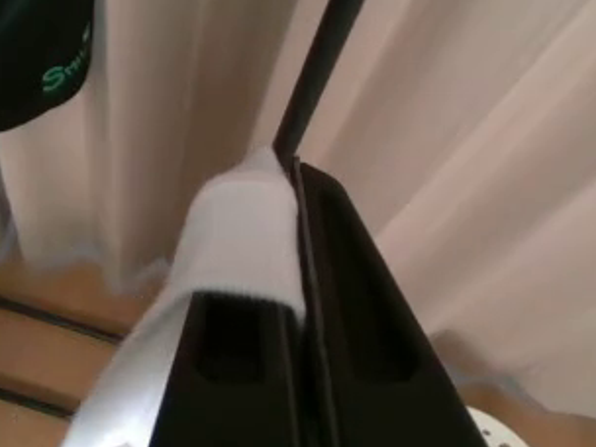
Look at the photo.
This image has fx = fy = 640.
What's the distance from my viewpoint to the spot at pixel (91, 95)?
1) 0.820 metres
2) 0.399 metres
Answer: 1
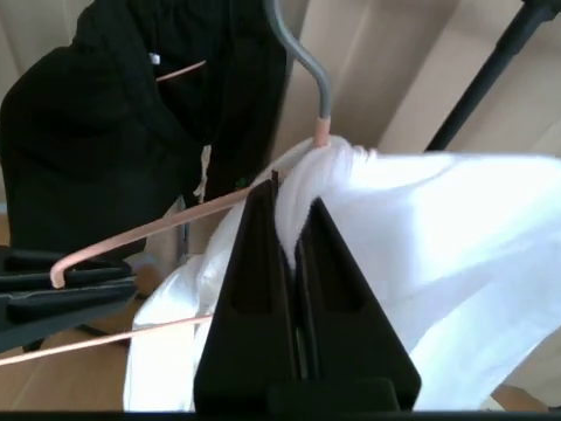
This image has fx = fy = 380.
What's the distance from my viewpoint to the spot at pixel (535, 111)?
1) 0.647 metres
2) 0.414 metres
Answer: 1
